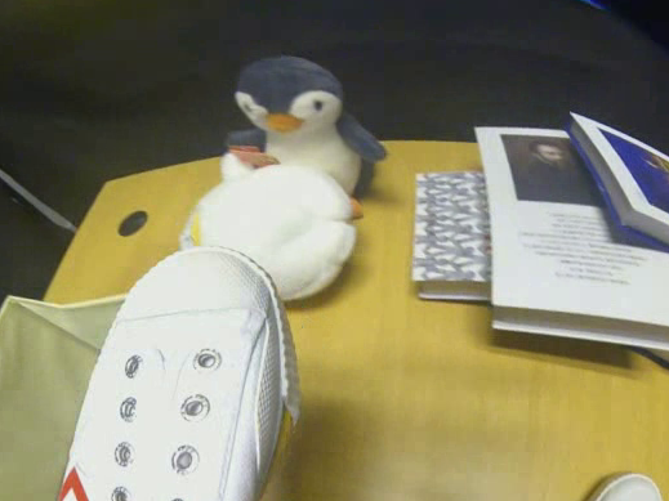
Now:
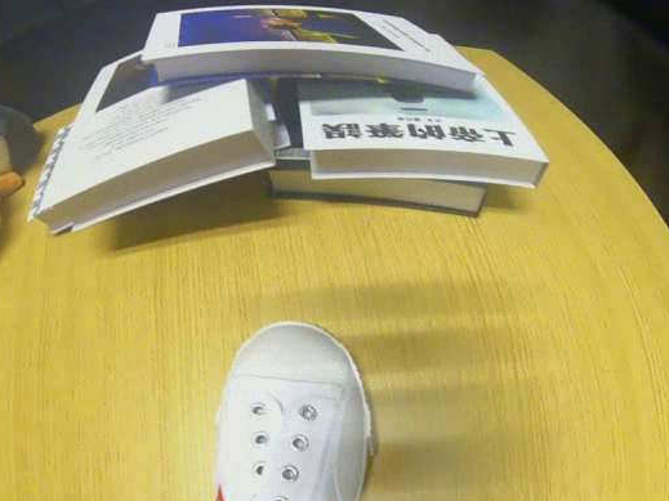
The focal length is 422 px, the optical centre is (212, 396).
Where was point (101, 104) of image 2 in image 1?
[519, 191]
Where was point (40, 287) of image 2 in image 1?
[409, 351]
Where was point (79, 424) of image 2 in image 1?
out of view
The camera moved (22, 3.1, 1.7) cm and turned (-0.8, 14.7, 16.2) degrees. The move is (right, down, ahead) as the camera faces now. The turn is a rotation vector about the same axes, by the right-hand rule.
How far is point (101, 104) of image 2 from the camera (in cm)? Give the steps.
Same point in image 1: (519, 191)
Lens distortion: too large to triangulate
Estimated depth ~ 26.8 cm
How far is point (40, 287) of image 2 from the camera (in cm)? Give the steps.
Same point in image 1: (409, 351)
Lens distortion: too large to triangulate
Estimated depth ~ 35.5 cm
